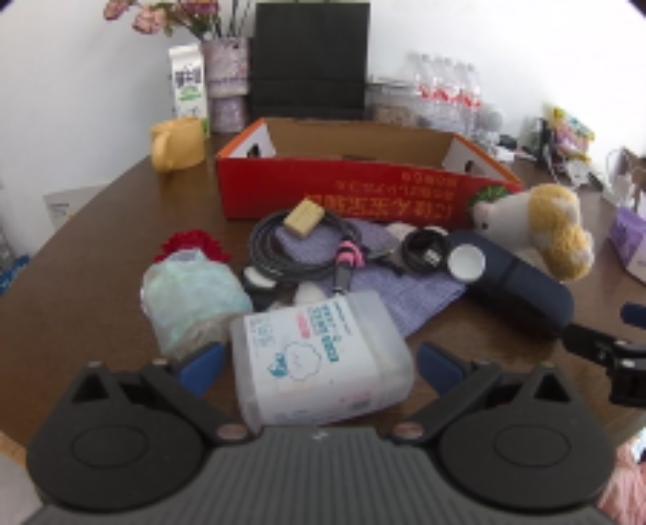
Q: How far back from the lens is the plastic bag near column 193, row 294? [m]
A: 0.153
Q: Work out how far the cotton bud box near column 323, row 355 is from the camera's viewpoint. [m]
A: 0.136
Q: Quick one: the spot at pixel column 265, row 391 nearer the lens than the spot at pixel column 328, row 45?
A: yes
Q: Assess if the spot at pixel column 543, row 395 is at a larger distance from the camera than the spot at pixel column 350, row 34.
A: no
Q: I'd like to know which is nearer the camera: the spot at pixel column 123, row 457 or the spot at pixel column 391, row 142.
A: spot at pixel column 123, row 457
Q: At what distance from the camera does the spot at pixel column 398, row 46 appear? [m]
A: 0.588
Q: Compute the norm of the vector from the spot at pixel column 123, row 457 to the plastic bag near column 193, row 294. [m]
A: 0.116
